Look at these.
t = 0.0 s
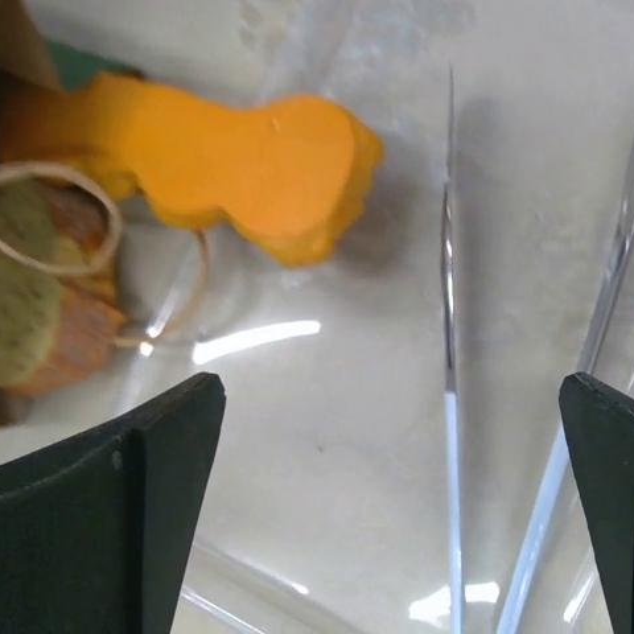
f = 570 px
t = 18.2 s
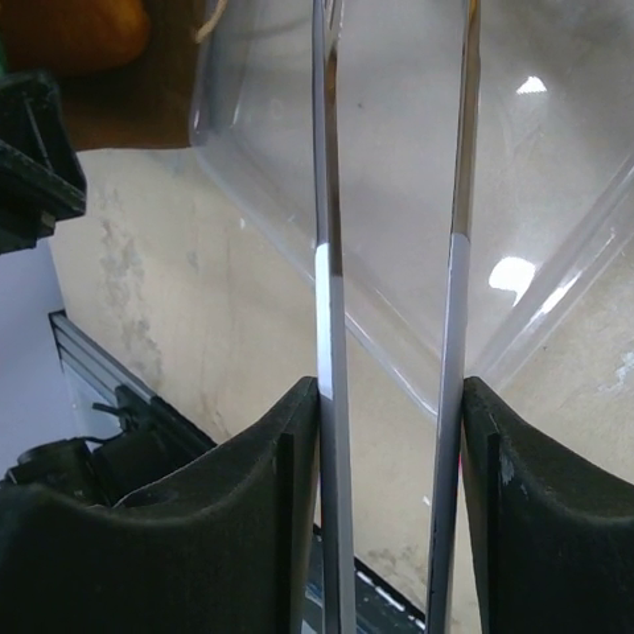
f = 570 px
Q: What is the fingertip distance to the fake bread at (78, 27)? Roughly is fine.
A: 300 mm
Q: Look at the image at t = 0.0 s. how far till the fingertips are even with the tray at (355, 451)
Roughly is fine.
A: 49 mm
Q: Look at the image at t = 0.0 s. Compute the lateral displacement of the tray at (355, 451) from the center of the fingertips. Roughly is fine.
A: Left 19 mm
